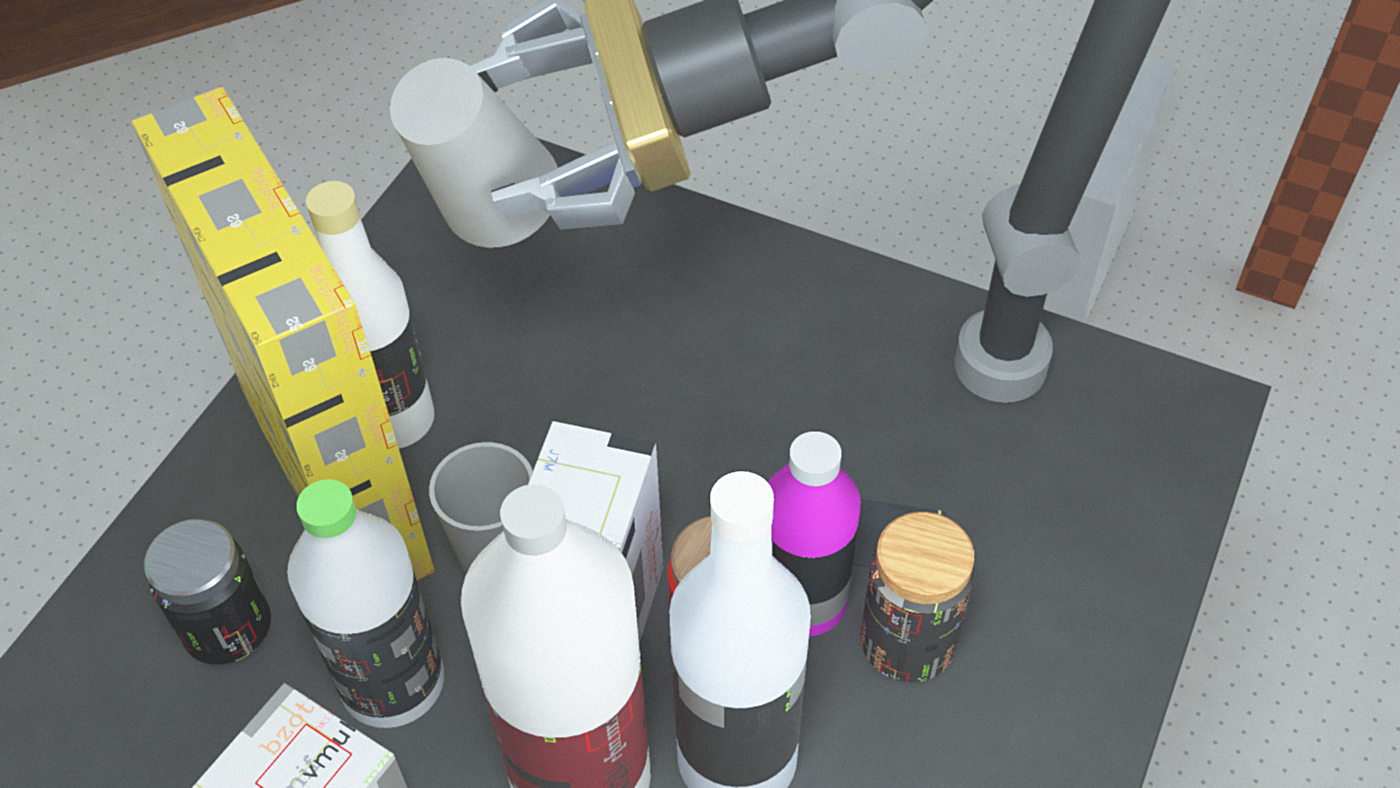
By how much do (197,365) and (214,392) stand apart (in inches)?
2.48

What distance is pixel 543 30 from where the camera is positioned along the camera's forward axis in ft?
3.043

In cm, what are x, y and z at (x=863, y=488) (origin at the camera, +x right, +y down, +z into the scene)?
(11.7, 6.7, 110.6)

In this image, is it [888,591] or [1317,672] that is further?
[1317,672]

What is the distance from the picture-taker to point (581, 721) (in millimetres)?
819

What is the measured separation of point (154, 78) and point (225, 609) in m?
2.034

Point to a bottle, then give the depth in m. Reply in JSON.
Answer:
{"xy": [558, 649], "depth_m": 0.762}

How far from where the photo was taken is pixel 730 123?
2.679 metres

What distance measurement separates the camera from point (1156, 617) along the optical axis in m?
1.041

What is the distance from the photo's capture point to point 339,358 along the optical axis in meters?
0.863

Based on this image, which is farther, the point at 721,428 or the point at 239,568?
the point at 721,428

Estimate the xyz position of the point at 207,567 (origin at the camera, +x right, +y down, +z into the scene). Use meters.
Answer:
(-0.306, 0.108, 0.962)

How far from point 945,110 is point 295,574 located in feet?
6.605

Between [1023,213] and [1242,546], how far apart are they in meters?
1.311

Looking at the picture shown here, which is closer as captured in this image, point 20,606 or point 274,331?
point 274,331

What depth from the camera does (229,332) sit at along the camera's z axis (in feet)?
3.187

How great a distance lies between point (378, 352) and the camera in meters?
1.043

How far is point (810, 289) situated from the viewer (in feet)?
3.994
